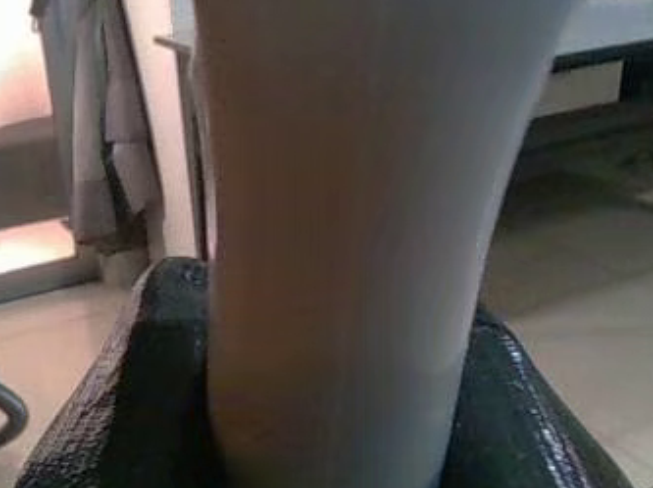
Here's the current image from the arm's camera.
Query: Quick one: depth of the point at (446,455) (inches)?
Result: Approximately 2.6 in.
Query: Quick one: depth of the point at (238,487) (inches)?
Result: Approximately 2.6 in.
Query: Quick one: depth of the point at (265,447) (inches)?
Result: Approximately 2.5 in.
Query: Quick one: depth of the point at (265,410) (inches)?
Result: Approximately 2.4 in.
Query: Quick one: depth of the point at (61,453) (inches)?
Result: Approximately 2.5 in.
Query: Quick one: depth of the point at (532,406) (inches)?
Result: Approximately 2.5 in.
